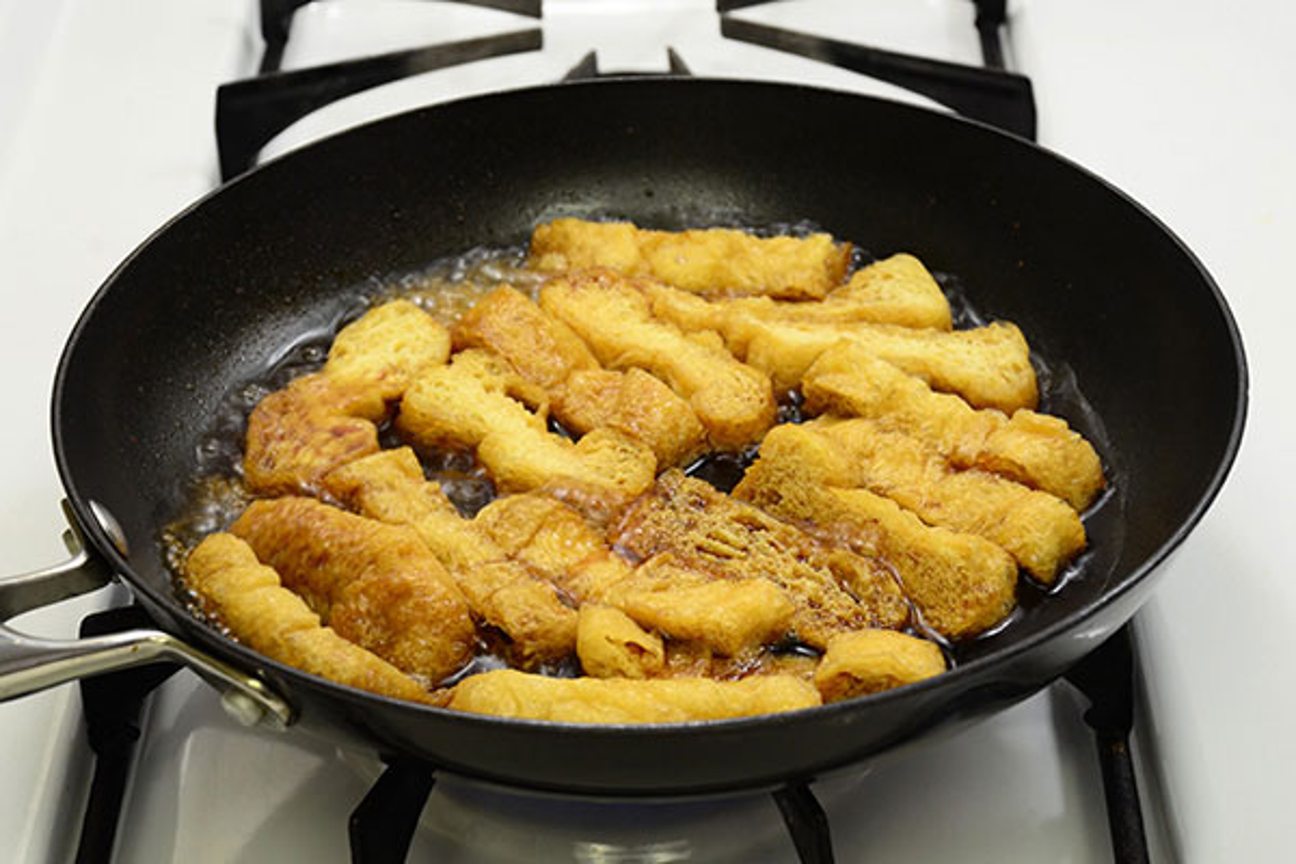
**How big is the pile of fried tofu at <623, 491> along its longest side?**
I'd guess 21.8 cm.

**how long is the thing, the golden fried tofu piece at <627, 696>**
It measures roughly 7.6 cm.

